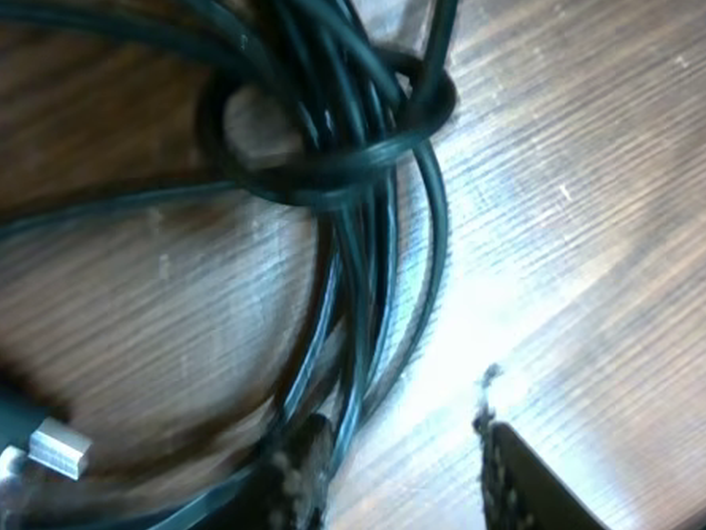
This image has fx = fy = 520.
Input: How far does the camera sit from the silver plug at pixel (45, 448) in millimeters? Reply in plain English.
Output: Roughly 123 mm.
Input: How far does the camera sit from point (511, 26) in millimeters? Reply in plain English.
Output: Roughly 108 mm.
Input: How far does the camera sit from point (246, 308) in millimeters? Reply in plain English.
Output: Roughly 127 mm.
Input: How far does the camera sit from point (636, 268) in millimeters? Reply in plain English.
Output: Roughly 154 mm.
